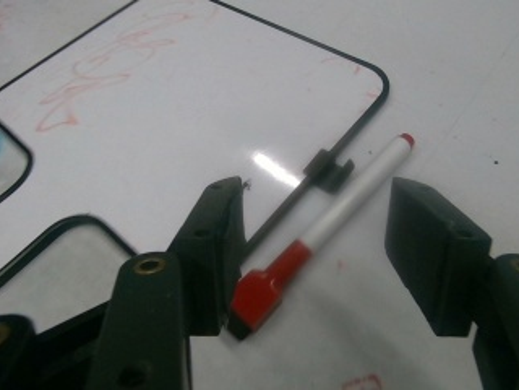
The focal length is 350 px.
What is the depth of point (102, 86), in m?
0.21
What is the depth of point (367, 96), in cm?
19.0
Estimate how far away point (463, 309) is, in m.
0.08
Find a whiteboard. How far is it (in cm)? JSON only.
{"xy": [188, 96], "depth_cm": 20.4}
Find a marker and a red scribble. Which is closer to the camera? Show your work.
Marker: pixel (261, 286), depth ≈ 13.7 cm
Red scribble: pixel (106, 69), depth ≈ 22.4 cm
Compare the depths: 13.7 < 22.4
Answer: marker
